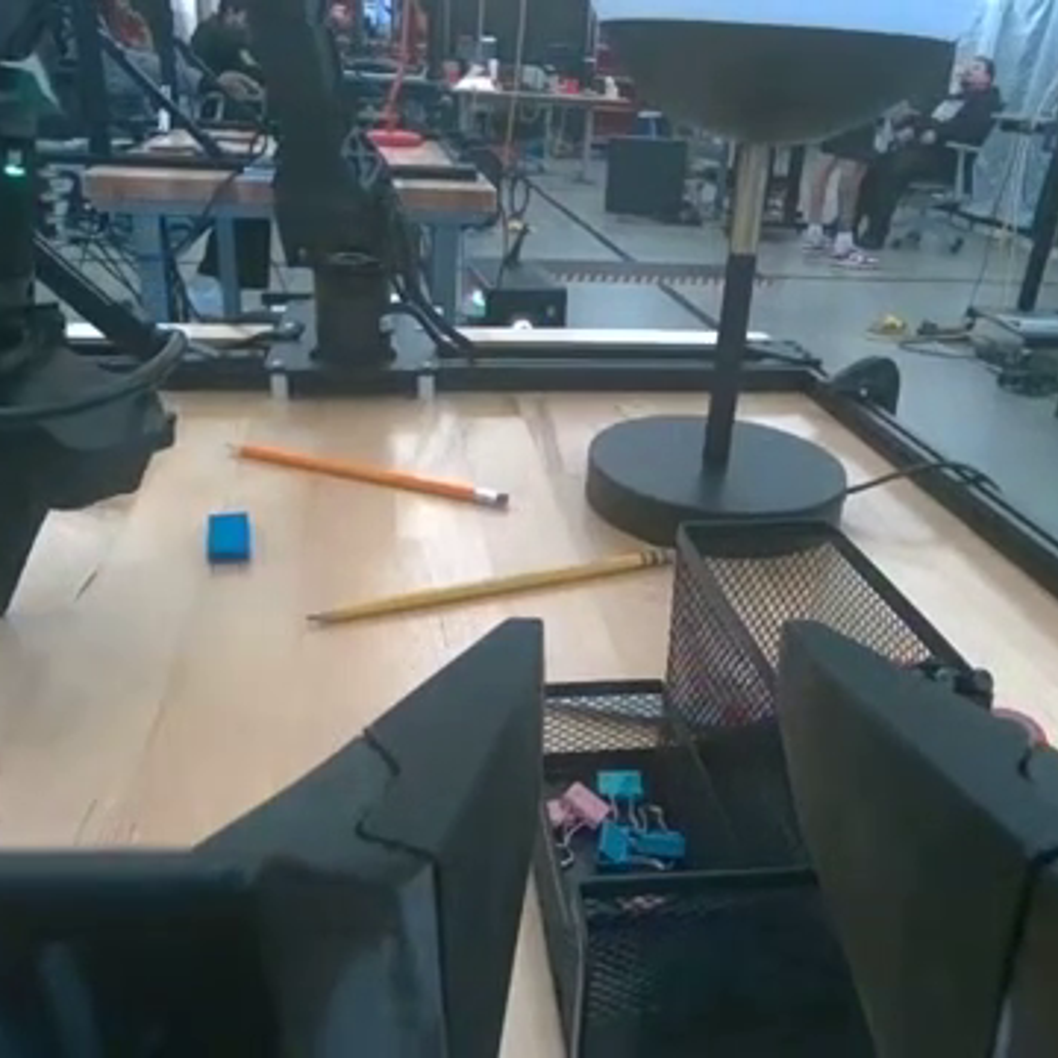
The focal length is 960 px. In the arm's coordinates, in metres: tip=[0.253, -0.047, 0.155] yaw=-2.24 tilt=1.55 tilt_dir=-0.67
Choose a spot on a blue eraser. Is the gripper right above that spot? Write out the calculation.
Blue eraser: at (230, 536)
Going straight down, the gripper lands: below the picture
Offset right in the picture: about -0.170 m
Offset up in the picture: about 0.352 m
Picture right, in the arm's axes = (cos(yaw), sin(yaw)) = (cos(-2.24), sin(-2.24)) = (-0.620, -0.784)
Picture up, in the arm's axes = (-sin(yaw), cos(yaw)) = (0.784, -0.620)
Move = offset right * picture right + offset up * picture up = -0.170 * (-0.620, -0.784) + 0.352 * (0.784, -0.620) = (0.381, -0.085) m
Goal = tip + move = (0.253, -0.047) + (0.381, -0.085) = (0.634, -0.132) m
Distance to move = sqrt(0.381^2 + (-0.085)^2) = 0.390 m
Lined up (within 0.02 m)? 0.390 >= 0.02, so no
